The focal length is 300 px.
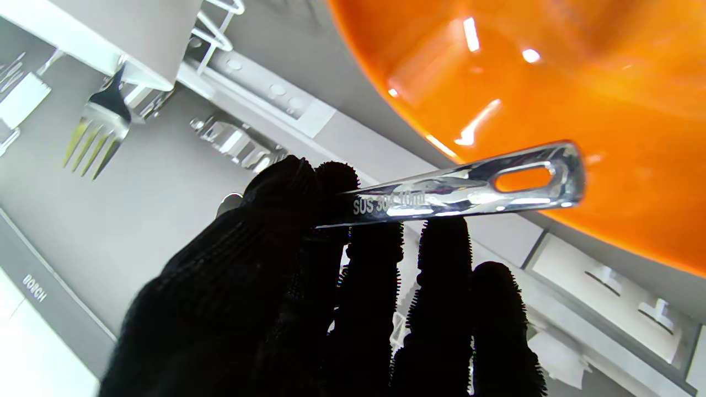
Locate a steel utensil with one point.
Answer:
(457, 191)

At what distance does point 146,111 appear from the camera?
1.595 ft

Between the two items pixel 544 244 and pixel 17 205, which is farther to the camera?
pixel 17 205

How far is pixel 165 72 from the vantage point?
151 mm

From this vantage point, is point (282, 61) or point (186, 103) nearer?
point (282, 61)

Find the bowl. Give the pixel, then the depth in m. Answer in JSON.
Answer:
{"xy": [579, 82], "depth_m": 0.118}

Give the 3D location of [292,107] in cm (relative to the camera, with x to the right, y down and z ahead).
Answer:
(-7.9, -15.3, 44.8)

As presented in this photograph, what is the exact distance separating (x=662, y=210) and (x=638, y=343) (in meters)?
0.33

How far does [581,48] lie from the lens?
0.367 ft

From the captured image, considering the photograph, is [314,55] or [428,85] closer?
[428,85]

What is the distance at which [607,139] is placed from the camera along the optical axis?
4.64 inches

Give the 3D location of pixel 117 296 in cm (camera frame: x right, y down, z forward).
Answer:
(-31.7, 12.0, 41.6)

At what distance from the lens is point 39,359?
40.5 cm

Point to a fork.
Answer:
[97,132]

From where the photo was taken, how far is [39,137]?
506 mm

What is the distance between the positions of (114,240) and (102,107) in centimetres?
34.3

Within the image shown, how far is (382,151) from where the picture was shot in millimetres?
409

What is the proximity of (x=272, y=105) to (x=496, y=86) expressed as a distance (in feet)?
1.25

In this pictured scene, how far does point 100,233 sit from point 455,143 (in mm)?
514

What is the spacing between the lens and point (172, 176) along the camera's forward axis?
1.474 feet
